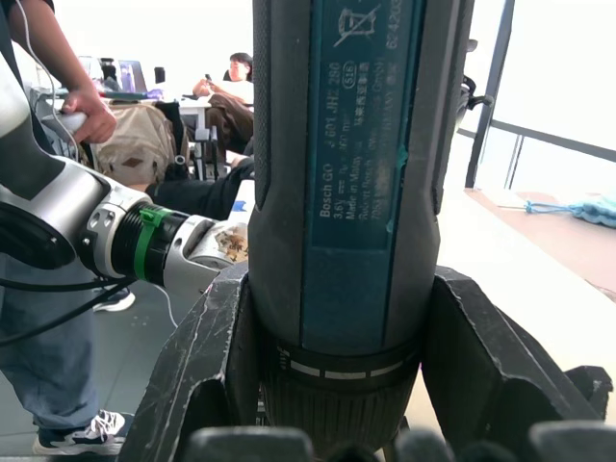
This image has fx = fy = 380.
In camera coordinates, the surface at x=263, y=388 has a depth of 89mm.
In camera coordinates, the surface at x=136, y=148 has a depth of 1189mm.
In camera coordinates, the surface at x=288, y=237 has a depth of 64mm.
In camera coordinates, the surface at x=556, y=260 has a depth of 491mm.
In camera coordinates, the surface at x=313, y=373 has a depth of 73mm.
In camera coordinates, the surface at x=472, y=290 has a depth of 72mm.
